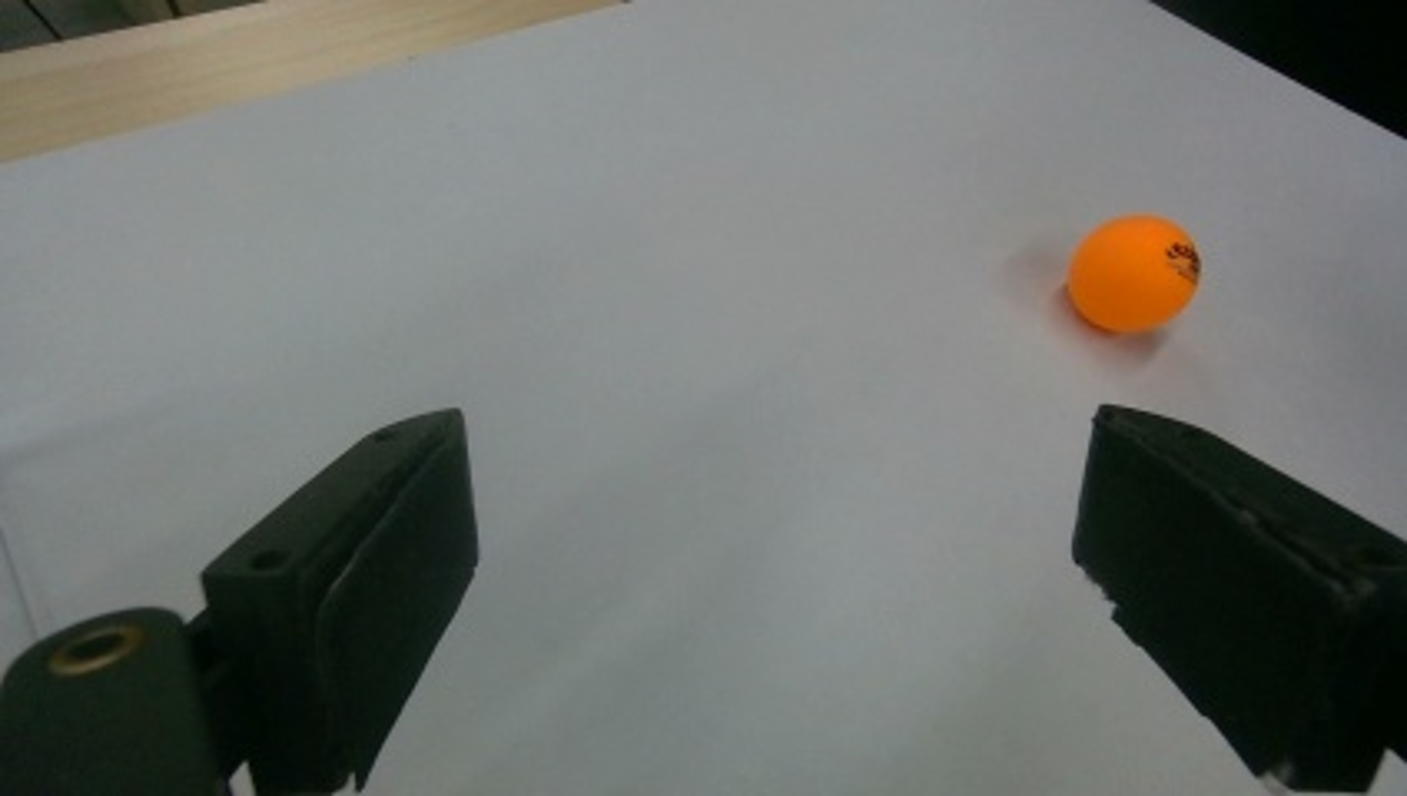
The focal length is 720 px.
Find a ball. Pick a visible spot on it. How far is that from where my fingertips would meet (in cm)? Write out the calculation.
Where the fingertips would meet: at (765, 446), depth: about 11.4 cm
Ball: at (1136, 276), depth: about 23.3 cm
Forward = object depth - fingertip depth = 23.3 - 11.4 = 11.9 cm
Right of the fingertips: about 13.1 cm
Down from the fingertips: about -4.7 cm
Total distance = sqrt(forward^2 + right^2 + down^2) = sqrt(11.9^2 + 13.1^2 + (-4.7)^2) = 18.3 cm
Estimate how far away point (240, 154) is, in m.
0.246
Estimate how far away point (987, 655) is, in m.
0.186
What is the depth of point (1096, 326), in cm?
26.1
